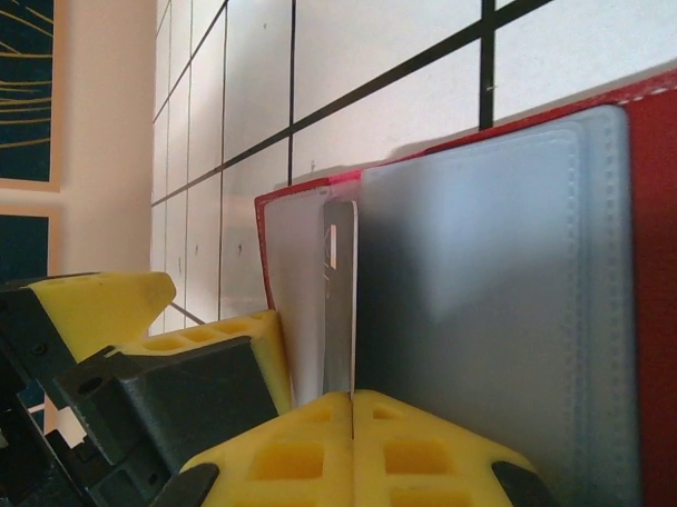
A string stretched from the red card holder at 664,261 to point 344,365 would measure 6.6 cm.
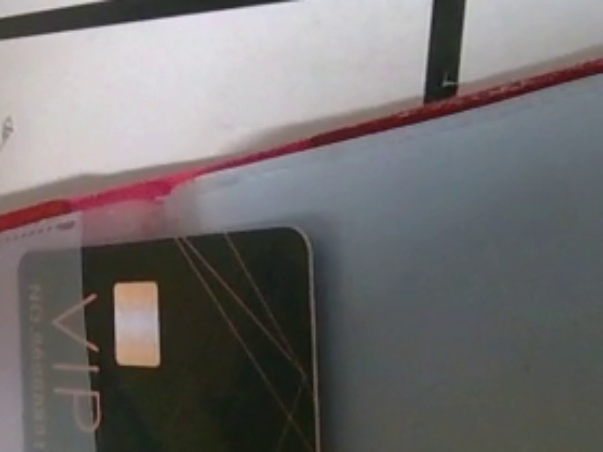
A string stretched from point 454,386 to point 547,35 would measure 3.8 cm.
